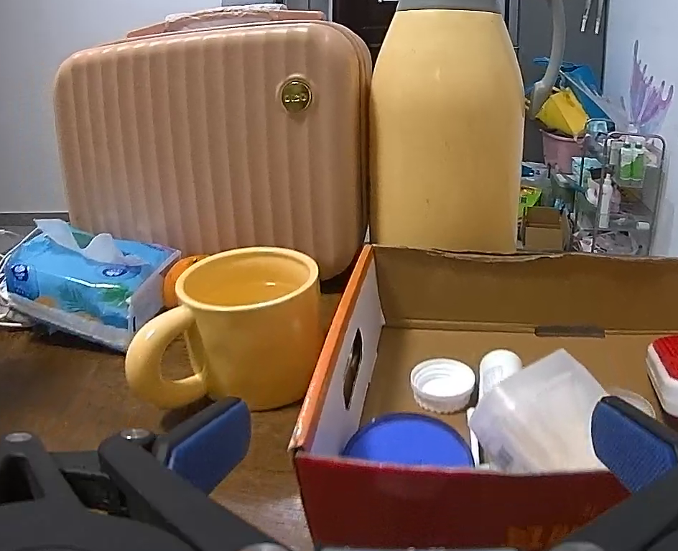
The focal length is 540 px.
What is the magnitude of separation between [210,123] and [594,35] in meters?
2.789

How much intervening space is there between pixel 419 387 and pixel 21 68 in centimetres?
345.8

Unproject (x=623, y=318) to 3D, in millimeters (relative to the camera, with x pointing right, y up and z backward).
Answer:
(226, -35, -387)

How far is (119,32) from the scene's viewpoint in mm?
2546

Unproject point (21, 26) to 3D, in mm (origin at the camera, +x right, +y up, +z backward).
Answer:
(-2035, 1495, -2642)

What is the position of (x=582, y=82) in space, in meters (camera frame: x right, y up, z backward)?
(1.069, 0.874, -2.120)

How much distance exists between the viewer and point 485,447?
249 millimetres

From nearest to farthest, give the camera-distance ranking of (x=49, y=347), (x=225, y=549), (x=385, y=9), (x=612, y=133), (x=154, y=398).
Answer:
(x=225, y=549), (x=154, y=398), (x=49, y=347), (x=612, y=133), (x=385, y=9)

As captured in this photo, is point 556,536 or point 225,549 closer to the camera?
point 225,549

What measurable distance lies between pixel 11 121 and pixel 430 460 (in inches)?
142.31

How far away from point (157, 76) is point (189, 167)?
0.283ft

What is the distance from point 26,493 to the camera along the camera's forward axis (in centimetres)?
8.4

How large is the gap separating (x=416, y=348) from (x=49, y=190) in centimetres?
331.1

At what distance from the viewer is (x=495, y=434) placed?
23.9cm

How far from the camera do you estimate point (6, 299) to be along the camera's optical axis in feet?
1.357

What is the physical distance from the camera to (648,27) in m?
1.832

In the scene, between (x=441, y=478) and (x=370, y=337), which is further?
(x=370, y=337)

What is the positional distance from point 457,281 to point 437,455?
0.584ft

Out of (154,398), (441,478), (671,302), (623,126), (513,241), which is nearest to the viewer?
(441,478)

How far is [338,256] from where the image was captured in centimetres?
47.3

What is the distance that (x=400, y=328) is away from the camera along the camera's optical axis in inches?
16.60

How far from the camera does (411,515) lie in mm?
206
